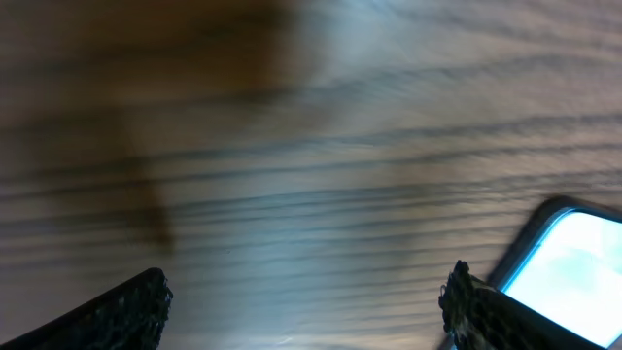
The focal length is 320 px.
Is the phone near (558,271) left or right of the gripper, and by how much? Use a full sentence.
Answer: Lining my fingers up with the phone near (558,271) takes a sideways move of 9.5 cm right.
What forward advance puts the fingertips level with the phone near (558,271)? Use a full sentence.
Answer: Counting only the direction the gripper points, the phone near (558,271) is ahead of the jaw tips by 2.1 cm.
